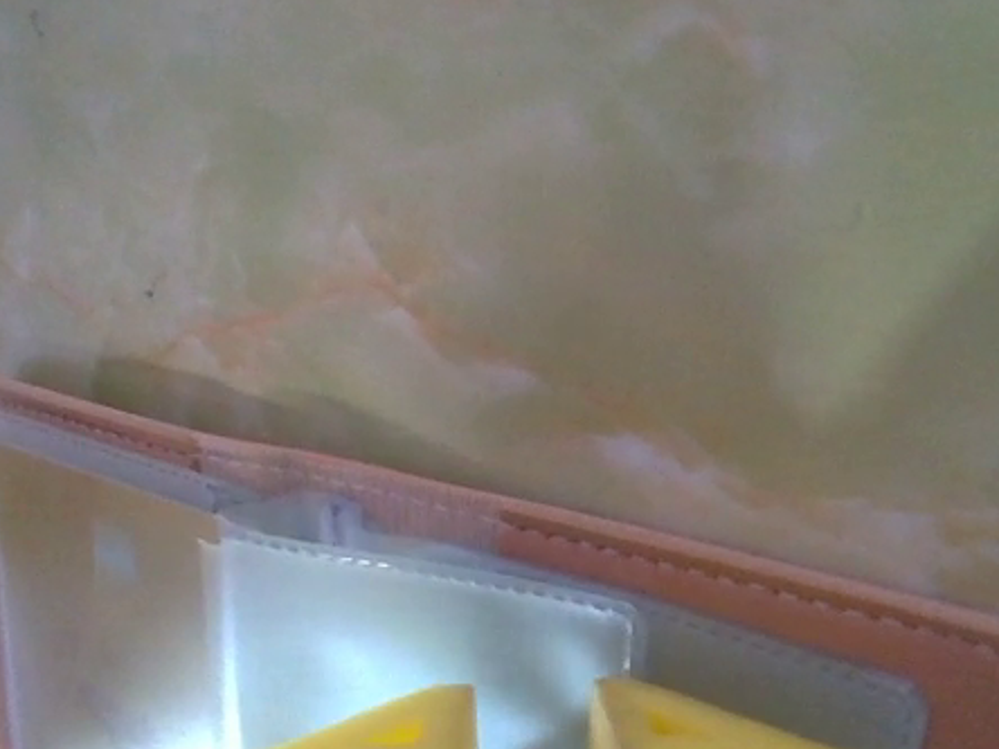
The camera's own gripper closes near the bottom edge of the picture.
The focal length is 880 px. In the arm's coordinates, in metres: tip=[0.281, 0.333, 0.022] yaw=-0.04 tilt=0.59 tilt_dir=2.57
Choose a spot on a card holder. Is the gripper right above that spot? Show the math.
Card holder: pixel (991, 705)
Going straight down, the gripper lands at: (547, 711)
Gap right in the image ≈ 0.043 m
Gap up in the image ≈ 0.008 m
Image right, in the arm's axes = (cos(yaw), sin(yaw)) = (cos(-0.04), sin(-0.04)) = (0.999, -0.040)
Image up, in the arm's axes = (-sin(yaw), cos(yaw)) = (0.040, 0.999)
Move = gap right × image right + gap up × image up = 0.043 × (0.999, -0.040) + 0.008 × (0.040, 0.999) = (0.043, 0.006) m
Target = tip + move = (0.281, 0.333) + (0.043, 0.006) = (0.324, 0.339) m
Distance to move = √(0.043² + 0.006²) = 0.043 m
Lined up (within 0.02 m)? 0.043 ≥ 0.02, so no
